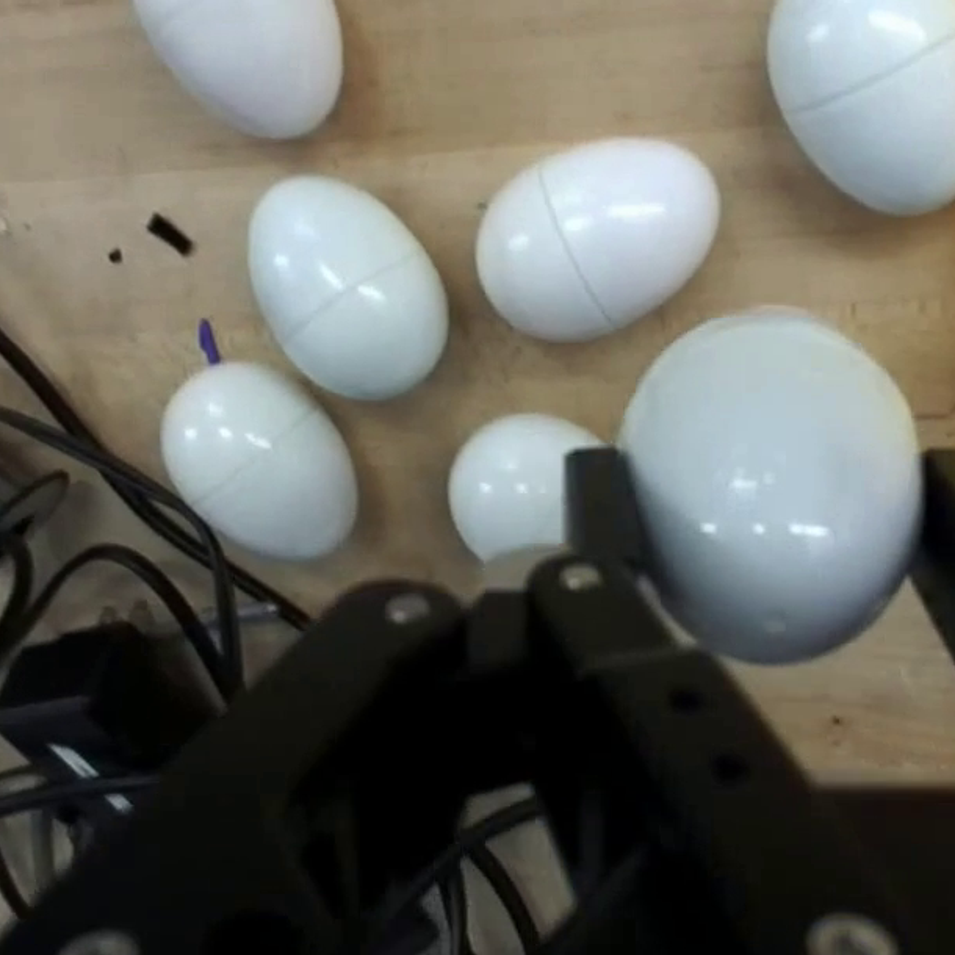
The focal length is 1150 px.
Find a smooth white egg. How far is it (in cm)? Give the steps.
Pixel: (342, 270)
Endpoints: (277, 185), (412, 387)
Apparent span = sqrt((412 - 277)^2 + (387 - 185)^2) = 243 px
Actual span: about 6.1 cm
Distance from the camera = focal length * actual span / apparent span = 1150 * 6.1 / 243 = 28.9 cm
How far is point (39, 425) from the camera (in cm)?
33.7
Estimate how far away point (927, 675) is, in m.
0.330
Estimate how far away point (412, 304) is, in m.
0.293
